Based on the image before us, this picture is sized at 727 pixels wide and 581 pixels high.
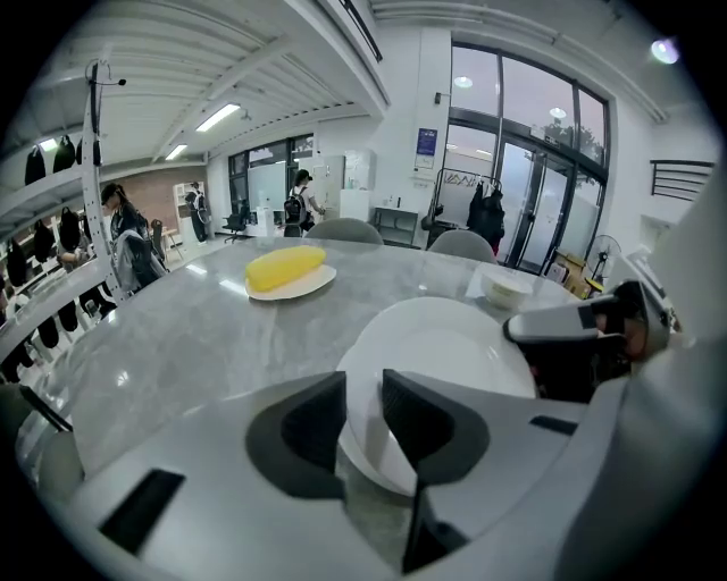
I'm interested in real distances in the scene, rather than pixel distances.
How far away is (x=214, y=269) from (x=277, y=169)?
14.237 ft

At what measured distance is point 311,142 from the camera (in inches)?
112.42

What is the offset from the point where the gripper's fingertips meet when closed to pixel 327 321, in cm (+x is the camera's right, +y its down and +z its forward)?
(-5.3, -1.3, 9.9)

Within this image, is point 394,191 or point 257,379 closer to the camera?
point 257,379

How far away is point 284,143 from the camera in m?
2.961

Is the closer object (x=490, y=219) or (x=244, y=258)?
(x=244, y=258)

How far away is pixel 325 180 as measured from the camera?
256.5 cm

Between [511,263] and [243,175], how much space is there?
263.00 inches

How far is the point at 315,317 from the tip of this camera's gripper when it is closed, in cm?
12.7

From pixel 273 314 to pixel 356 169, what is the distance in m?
2.962

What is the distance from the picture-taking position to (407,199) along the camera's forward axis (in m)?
2.683

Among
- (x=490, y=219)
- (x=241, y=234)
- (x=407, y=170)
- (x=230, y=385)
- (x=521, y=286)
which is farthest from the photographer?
(x=241, y=234)

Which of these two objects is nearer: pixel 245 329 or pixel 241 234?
pixel 245 329

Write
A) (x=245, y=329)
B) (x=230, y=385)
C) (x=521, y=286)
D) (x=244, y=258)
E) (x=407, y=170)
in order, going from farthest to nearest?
1. (x=407, y=170)
2. (x=244, y=258)
3. (x=521, y=286)
4. (x=245, y=329)
5. (x=230, y=385)

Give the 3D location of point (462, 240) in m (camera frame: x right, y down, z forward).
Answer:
(0.489, -0.244, 0.764)

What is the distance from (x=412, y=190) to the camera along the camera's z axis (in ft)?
8.490

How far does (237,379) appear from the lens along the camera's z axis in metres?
0.125

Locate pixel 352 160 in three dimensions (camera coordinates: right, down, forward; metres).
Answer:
(-0.183, -2.073, 2.375)

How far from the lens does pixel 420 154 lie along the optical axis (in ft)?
7.526

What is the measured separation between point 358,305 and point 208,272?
0.340 metres

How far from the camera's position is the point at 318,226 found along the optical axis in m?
0.581

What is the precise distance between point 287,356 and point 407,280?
0.246 m

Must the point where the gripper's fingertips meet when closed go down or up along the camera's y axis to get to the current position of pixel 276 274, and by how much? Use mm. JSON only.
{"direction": "up", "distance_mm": 77}

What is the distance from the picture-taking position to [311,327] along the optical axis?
0.646 feet

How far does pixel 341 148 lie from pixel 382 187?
1.098 m

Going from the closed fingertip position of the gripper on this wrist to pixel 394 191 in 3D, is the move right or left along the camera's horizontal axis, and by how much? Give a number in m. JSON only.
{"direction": "right", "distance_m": 0.517}

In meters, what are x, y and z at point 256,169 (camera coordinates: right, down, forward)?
(-2.709, -3.010, 3.366)
